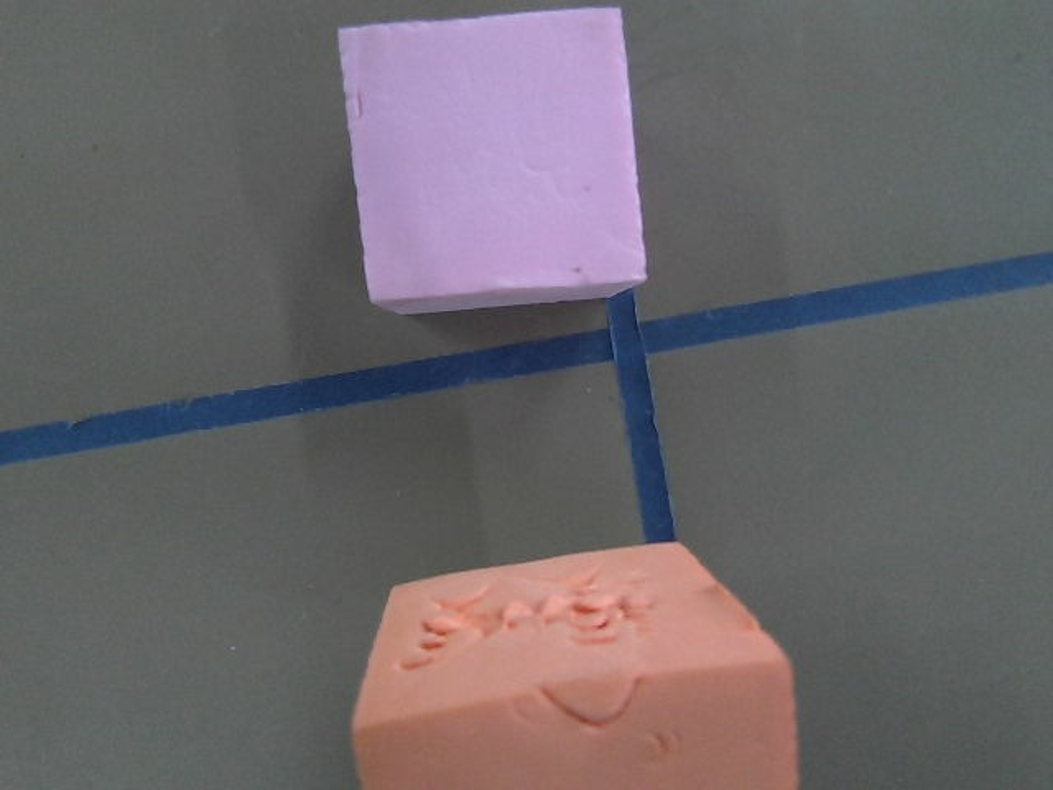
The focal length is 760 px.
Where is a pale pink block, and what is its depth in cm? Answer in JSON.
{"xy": [491, 122], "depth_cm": 16.4}
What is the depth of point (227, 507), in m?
0.22
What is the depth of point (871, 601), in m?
0.23
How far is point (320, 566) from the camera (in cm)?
22.6
